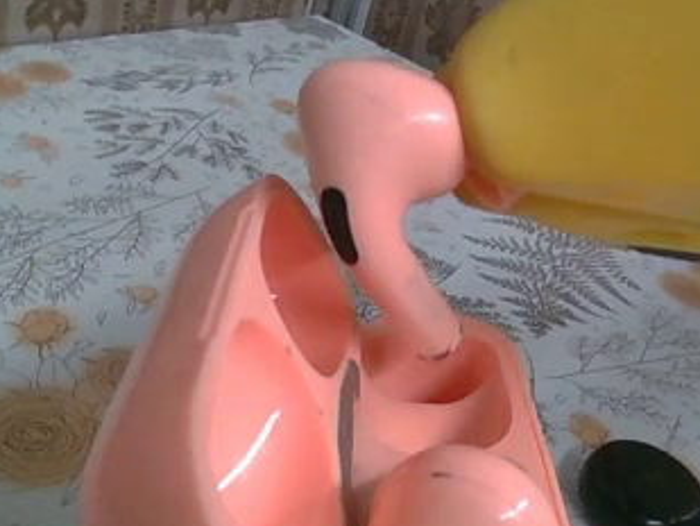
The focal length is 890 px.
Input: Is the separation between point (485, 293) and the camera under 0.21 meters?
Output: No
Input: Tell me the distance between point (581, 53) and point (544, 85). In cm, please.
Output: 0.4 centimeters
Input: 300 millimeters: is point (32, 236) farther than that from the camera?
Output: Yes
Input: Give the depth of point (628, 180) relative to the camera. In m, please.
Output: 0.078 meters
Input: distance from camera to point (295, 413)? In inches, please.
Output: 2.9 inches
